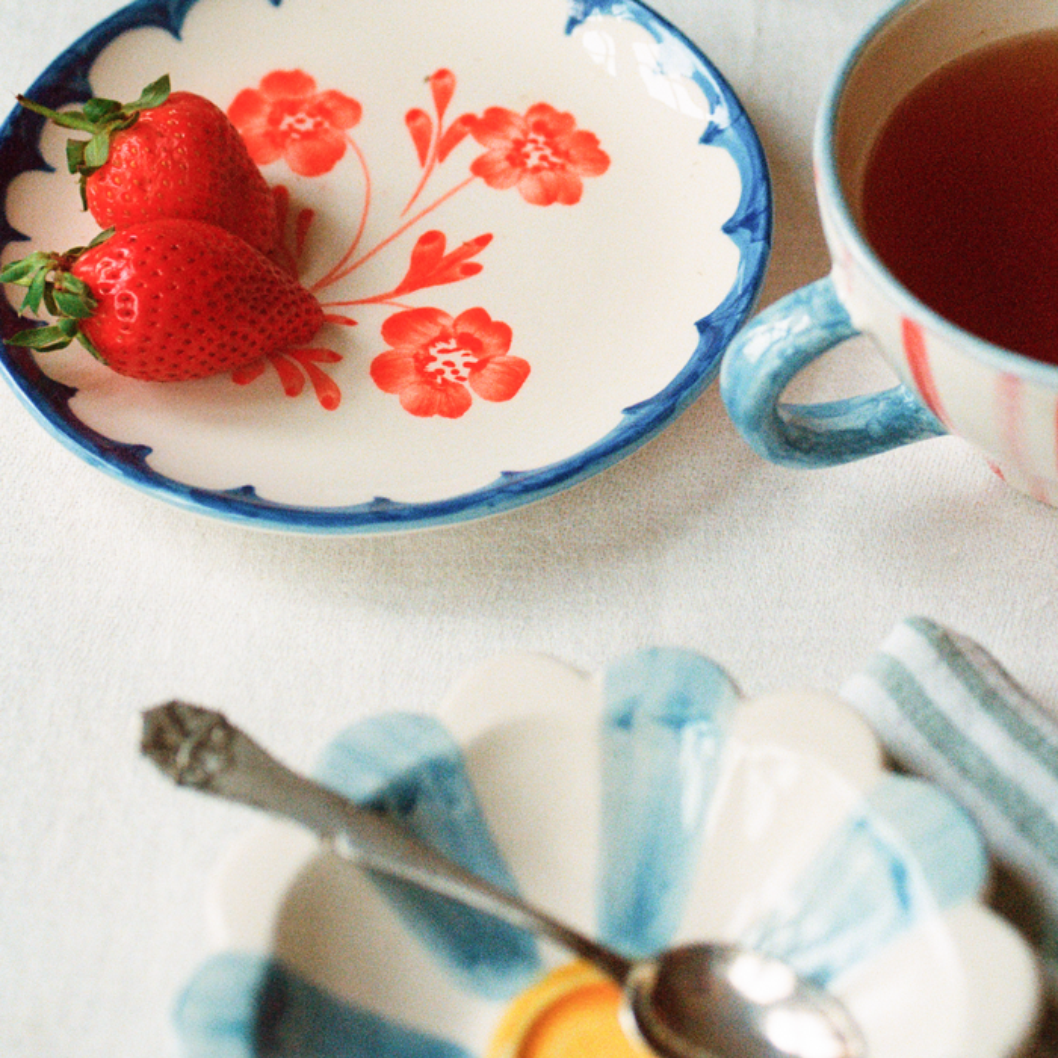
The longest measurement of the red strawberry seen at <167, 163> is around 2 in.
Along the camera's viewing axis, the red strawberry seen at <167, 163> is 16 in out.
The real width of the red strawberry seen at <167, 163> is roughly 1 in.
